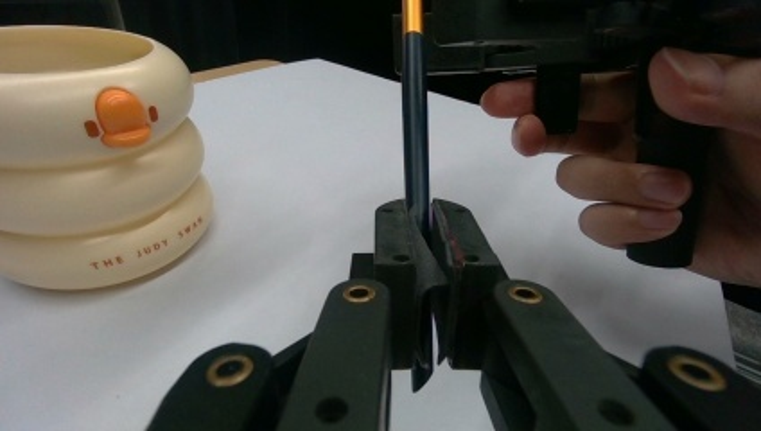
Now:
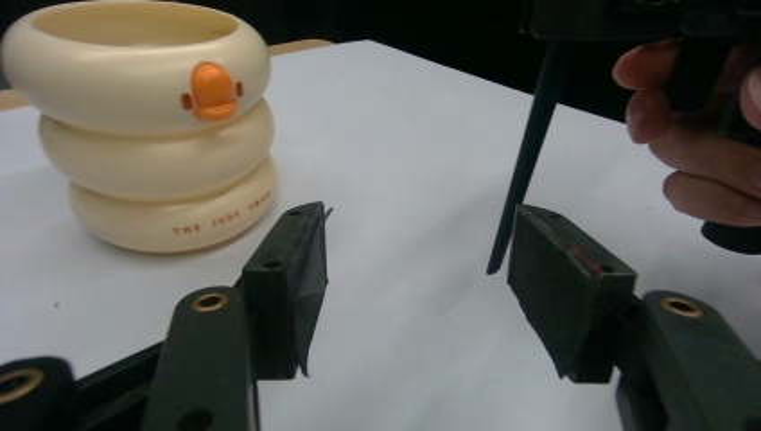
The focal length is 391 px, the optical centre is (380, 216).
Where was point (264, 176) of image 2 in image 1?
[196, 201]
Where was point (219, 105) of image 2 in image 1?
[130, 130]
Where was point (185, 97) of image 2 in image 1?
[90, 124]
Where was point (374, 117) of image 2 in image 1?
[320, 134]
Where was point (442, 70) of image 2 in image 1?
[390, 85]
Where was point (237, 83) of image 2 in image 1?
[150, 107]
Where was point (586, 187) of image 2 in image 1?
[528, 191]
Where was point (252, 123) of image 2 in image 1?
[175, 147]
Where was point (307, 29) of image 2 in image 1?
[261, 50]
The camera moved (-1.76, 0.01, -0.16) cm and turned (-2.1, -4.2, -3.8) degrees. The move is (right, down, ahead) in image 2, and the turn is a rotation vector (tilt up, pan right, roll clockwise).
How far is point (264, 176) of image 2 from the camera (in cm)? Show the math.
Match in image 1: (196, 201)
Lens distortion: small
Corrected for the turn = (196, 201) rotated by (2.1, 4.2, 3.8) degrees = (231, 176)
Disparity in x = 231 - 264 = -33 px
Pixels from centre = 231 - 380 = -149 px
Depth = (focal length · move right - pixels from centre · move ahead) / disparity = (391 · (-1.76) - (-149) · (-0.16)) / (-33) = (-688.16 - 23.84) / (-33) = -712 / (-33) = 21.6 cm
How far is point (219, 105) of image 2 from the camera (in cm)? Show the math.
Match in image 1: (130, 130)
Lens distortion: small
Corrected for the turn = (130, 130) rotated by (2.1, 4.2, 3.8) degrees = (173, 104)
Disparity in x = 173 - 219 = -46 px
Pixels from centre = 173 - 380 = -207 px
Depth = (focal length · move right - pixels from centre · move ahead) / disparity = (391 · (-1.76) - (-207) · (-0.16)) / (-46) = (-688.16 - 33.12) / (-46) = -721.28 / (-46) = 15.7 cm
